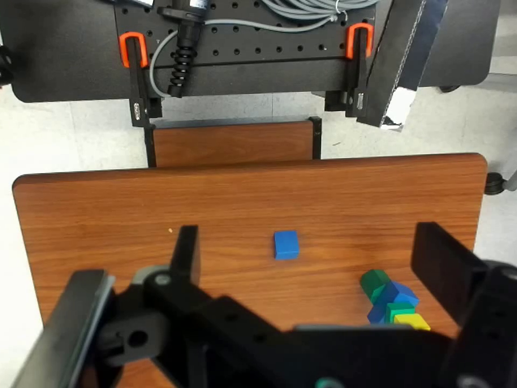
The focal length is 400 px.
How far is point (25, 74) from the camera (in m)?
0.468
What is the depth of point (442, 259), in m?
0.139
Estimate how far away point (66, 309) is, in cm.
9.9
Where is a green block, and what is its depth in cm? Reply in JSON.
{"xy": [395, 309], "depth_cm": 46.6}
